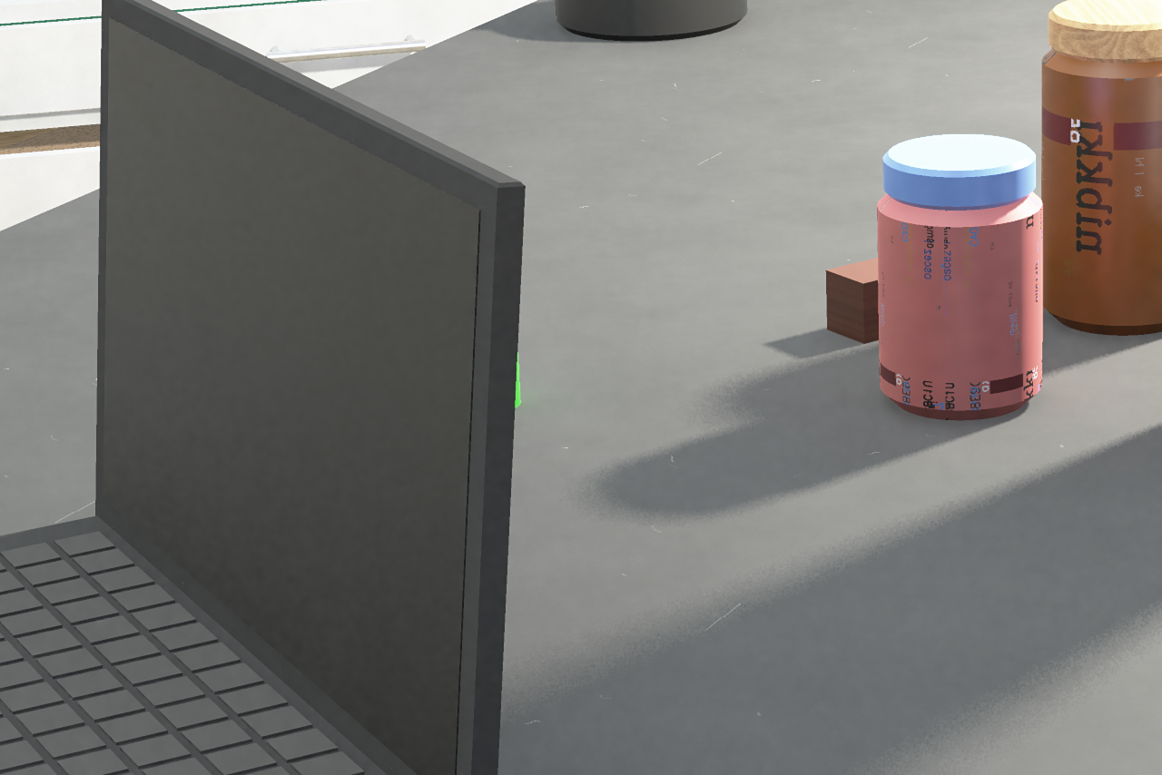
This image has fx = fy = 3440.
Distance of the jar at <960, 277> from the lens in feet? about 4.1 ft
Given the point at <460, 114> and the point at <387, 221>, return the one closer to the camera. the point at <387, 221>
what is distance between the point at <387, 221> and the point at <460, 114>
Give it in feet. about 2.7 ft
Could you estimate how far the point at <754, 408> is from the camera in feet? about 4.3 ft
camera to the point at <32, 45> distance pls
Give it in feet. about 10.2 ft
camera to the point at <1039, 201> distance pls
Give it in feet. about 4.2 ft
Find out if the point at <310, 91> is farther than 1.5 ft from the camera yes
